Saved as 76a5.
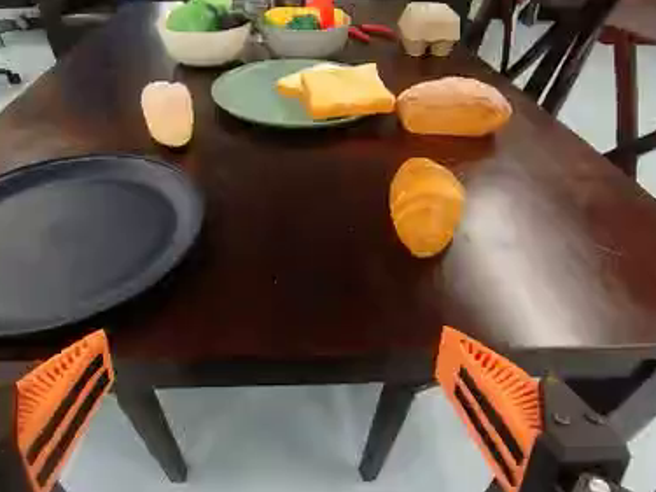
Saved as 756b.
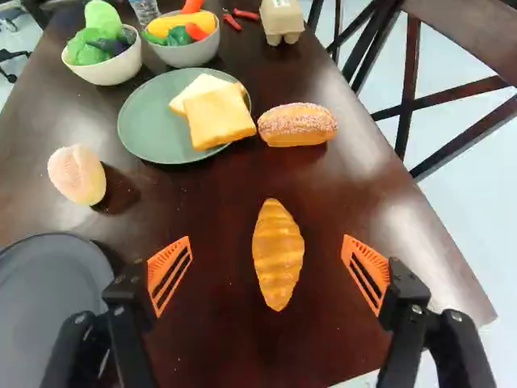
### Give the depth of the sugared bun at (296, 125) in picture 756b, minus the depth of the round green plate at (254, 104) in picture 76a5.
-29.0 centimeters.

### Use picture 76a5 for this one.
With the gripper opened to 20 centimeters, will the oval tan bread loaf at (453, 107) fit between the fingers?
Yep.

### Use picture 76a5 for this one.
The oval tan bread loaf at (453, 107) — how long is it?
13.5 centimeters.

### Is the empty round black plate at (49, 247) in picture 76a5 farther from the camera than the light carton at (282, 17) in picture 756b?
Nope.

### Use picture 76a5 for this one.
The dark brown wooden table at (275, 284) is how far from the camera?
33.1 centimeters.

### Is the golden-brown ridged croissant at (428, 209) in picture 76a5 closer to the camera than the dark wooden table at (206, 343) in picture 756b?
Nope.

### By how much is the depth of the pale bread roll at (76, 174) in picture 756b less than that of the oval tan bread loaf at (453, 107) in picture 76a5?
23.1 centimeters.

